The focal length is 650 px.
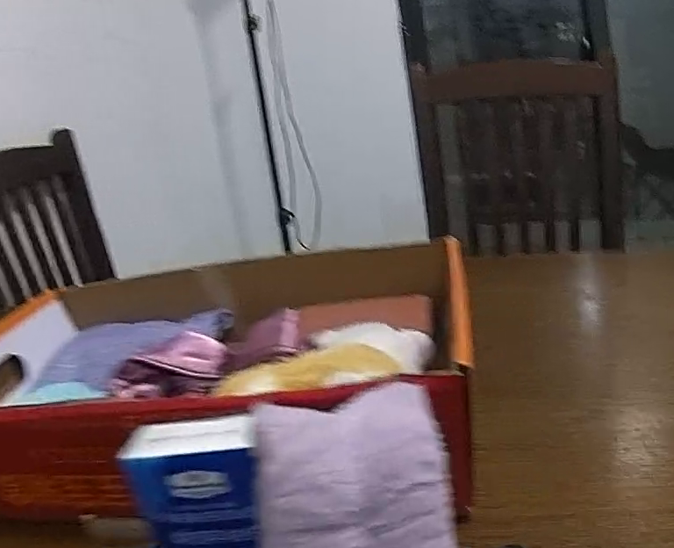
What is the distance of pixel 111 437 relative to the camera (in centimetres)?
26.9

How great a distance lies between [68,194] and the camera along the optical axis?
1187 millimetres

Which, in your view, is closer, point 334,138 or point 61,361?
point 61,361

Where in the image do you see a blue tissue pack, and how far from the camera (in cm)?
(198, 515), 21.2 cm

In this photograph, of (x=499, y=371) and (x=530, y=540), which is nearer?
(x=530, y=540)

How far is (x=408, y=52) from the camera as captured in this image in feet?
6.258

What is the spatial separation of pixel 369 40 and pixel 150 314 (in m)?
1.574

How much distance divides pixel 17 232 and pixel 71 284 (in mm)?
169

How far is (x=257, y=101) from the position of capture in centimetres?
197.1

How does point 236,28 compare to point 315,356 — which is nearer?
point 315,356

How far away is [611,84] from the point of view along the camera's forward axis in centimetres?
109.2

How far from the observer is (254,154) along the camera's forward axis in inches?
79.60

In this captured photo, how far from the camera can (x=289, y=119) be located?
195.4cm

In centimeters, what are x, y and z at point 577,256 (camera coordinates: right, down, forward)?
(23.8, -2.3, 62.2)

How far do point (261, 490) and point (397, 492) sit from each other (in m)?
0.037

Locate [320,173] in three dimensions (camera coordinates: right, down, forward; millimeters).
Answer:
(-49, -311, 1999)

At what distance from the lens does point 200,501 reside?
0.210 meters

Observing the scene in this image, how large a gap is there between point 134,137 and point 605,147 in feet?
3.493
